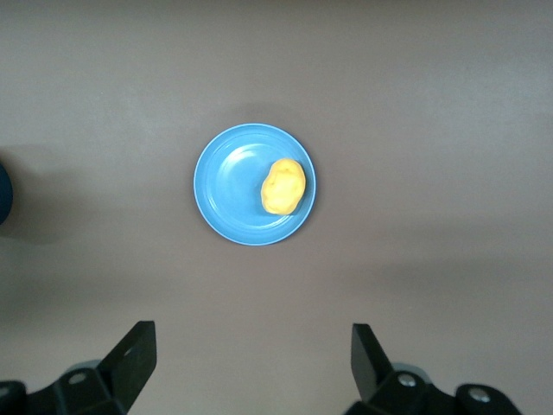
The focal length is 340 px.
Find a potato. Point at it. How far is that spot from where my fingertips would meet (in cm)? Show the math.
Where the fingertips would meet: at (256, 330), depth ≈ 16.4 cm
Potato: at (283, 184), depth ≈ 51.6 cm
Forward = object depth - fingertip depth = 51.6 - 16.4 = 35.2 cm
Right of the fingertips ≈ 1.9 cm
Down from the fingertips ≈ -9.7 cm
Distance = √(forward² + right² + down²) = √(35.2² + 1.9² + (-9.7)²) = 36.6 cm
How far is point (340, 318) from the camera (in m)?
0.591
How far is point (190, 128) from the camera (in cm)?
55.8
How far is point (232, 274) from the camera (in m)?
0.590
